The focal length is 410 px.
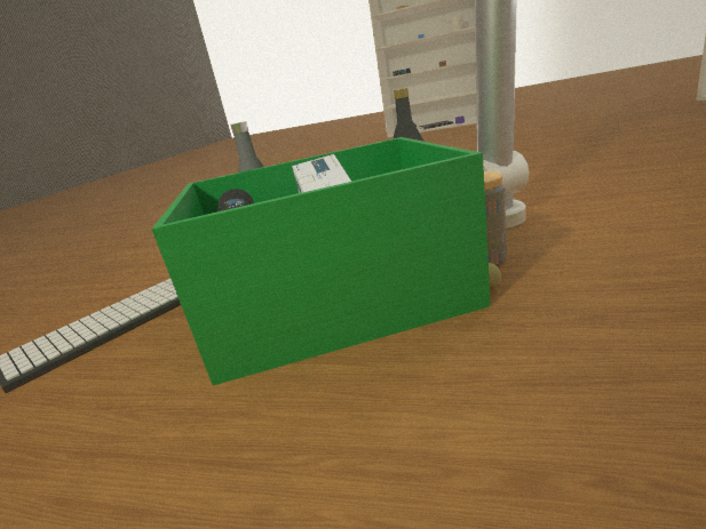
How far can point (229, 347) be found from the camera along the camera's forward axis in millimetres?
524

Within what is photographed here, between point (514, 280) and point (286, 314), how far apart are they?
365 mm

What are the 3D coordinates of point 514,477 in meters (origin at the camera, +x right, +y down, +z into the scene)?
(0.136, 0.180, 0.349)

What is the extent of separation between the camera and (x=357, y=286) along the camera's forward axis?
53.6 centimetres

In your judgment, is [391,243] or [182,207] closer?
[391,243]

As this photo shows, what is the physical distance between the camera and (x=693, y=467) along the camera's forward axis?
1.082 ft

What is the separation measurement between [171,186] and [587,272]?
7.228 ft

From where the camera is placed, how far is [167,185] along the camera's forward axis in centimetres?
236.3

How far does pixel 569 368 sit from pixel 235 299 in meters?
0.392

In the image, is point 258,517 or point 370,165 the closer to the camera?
point 258,517

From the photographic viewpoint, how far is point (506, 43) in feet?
2.387

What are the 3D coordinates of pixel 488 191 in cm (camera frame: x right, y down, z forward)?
(21.4, -11.6, 65.4)

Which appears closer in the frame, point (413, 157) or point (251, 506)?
point (251, 506)

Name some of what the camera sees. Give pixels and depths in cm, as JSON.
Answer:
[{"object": "keyboard", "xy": [82, 336], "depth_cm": 70.3}]

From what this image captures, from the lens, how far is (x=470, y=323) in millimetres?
566

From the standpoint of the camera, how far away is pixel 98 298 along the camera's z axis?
0.902 metres

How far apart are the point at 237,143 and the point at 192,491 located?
571 mm

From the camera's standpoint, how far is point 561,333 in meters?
0.514
